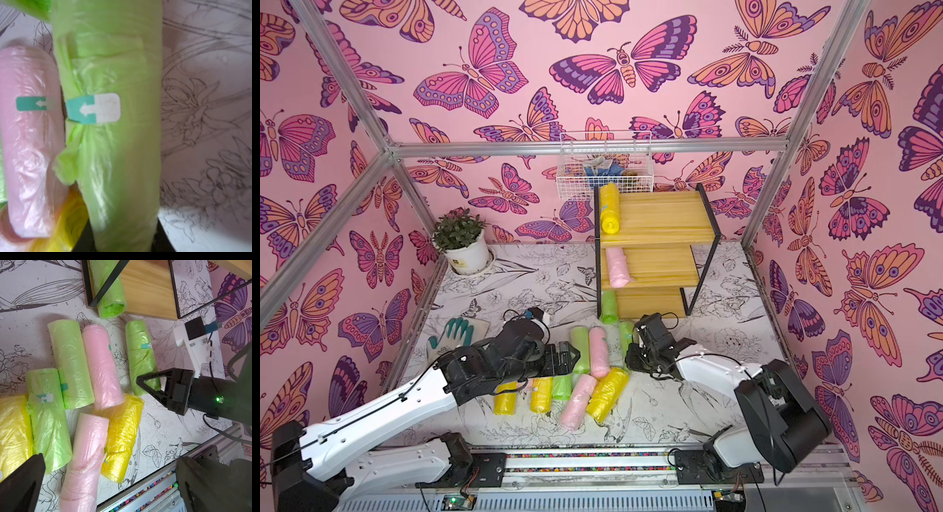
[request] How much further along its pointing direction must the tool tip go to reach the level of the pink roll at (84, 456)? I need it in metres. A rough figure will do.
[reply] approximately 0.08 m
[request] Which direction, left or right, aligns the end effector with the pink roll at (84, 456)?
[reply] left
